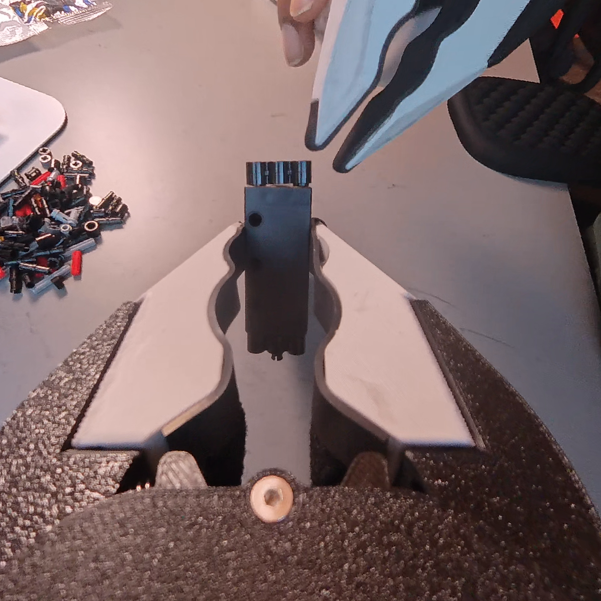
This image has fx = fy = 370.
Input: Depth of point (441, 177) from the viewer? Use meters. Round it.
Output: approximately 0.31m
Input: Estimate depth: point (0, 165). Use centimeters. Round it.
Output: approximately 23cm
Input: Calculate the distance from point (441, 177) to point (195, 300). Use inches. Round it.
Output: approximately 11in
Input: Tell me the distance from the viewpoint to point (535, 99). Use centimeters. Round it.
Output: approximately 35cm
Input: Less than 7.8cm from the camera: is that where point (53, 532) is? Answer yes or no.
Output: yes
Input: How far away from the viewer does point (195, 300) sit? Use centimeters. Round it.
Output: approximately 9cm
